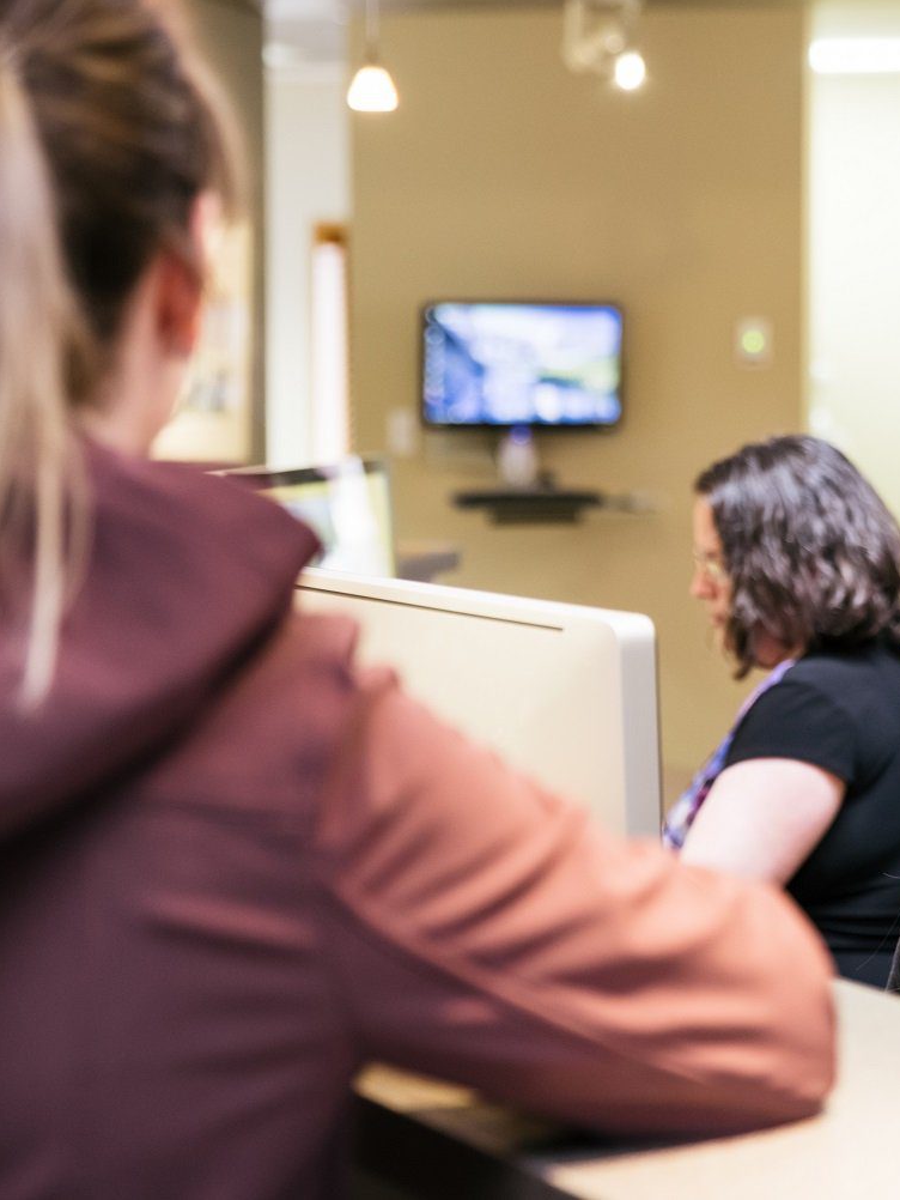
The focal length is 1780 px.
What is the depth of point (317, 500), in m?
3.451
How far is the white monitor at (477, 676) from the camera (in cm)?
113.4
